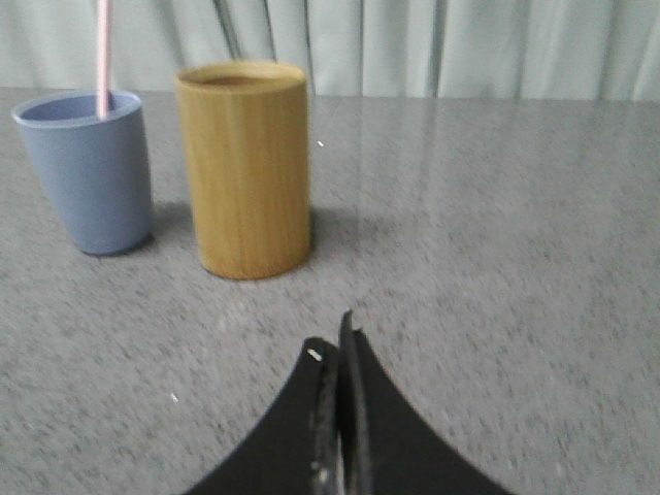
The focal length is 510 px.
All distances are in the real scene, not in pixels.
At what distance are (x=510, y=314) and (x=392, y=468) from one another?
261mm

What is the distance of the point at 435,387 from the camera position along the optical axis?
0.843 feet

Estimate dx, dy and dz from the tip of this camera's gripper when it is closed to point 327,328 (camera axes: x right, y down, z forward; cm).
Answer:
(-0.3, 2.2, 18.1)

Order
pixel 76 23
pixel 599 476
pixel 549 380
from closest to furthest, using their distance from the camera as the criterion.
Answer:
pixel 599 476 → pixel 549 380 → pixel 76 23

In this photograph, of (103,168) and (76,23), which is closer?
(103,168)

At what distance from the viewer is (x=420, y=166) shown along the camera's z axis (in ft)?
1.66

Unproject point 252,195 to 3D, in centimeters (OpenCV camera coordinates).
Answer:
(-4.5, -2.4, 30.7)

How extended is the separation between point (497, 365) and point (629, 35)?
0.58 meters

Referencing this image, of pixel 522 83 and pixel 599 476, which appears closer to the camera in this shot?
pixel 599 476

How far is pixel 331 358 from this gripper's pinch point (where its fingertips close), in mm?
19

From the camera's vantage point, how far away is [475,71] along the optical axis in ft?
2.30

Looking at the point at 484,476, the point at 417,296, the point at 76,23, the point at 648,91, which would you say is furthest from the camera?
the point at 76,23

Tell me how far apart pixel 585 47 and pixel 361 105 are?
11.58 inches

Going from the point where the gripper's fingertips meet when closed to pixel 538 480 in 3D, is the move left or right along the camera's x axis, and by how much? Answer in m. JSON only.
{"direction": "right", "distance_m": 0.085}

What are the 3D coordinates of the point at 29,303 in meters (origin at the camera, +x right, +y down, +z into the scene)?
(-0.189, 0.043, 0.326)

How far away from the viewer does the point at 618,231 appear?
0.39 meters

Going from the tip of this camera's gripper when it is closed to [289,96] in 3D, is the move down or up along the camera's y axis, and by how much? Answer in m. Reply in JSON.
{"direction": "up", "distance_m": 0.112}

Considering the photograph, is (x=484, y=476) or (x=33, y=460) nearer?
(x=484, y=476)

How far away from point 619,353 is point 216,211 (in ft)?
0.80

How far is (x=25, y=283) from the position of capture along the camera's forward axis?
34.6 centimetres

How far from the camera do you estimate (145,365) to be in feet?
0.91

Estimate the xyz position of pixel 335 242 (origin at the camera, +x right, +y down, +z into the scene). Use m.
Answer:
(0.007, 0.005, 0.381)

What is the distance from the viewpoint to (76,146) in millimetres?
319

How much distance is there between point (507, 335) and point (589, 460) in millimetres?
81

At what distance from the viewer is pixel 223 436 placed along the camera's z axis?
0.771 ft

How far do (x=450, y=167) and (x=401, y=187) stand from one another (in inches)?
2.66

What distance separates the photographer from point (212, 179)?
30.4cm
